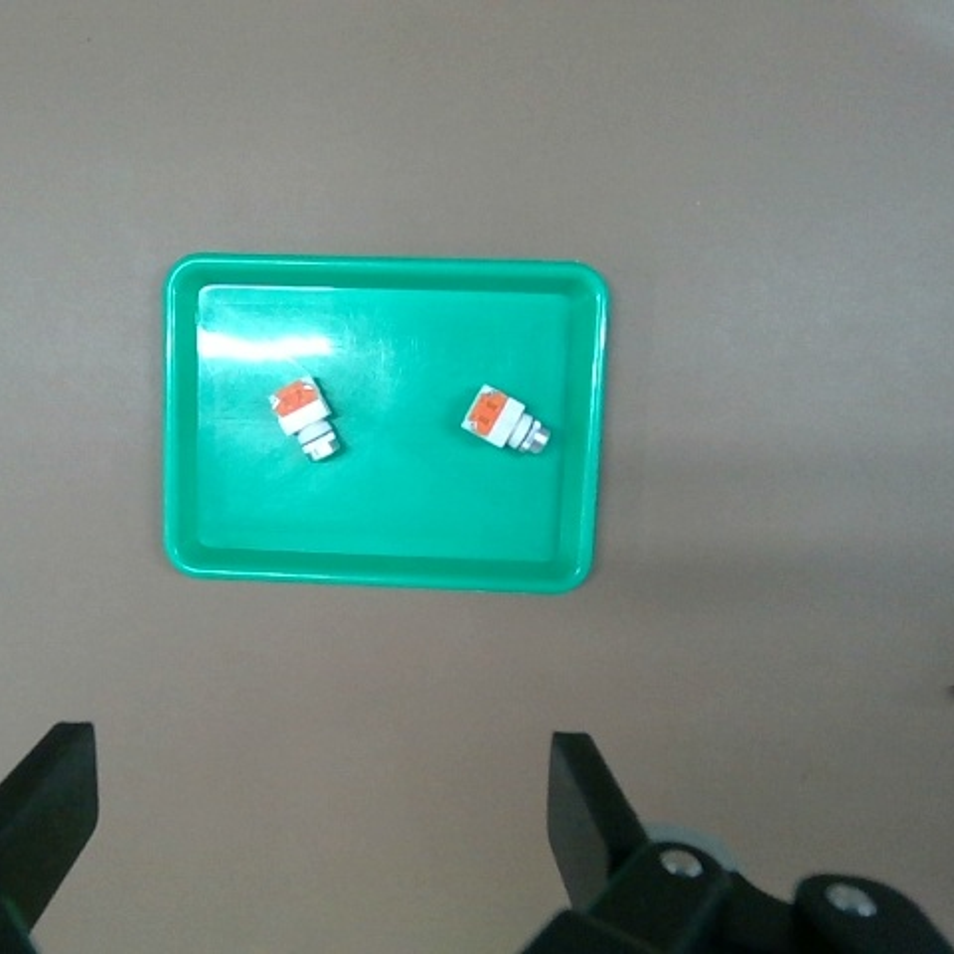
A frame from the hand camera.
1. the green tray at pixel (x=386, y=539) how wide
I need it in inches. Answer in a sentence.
That'd be about 13.4 in.
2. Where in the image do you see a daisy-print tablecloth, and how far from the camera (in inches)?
I can't spot any daisy-print tablecloth.
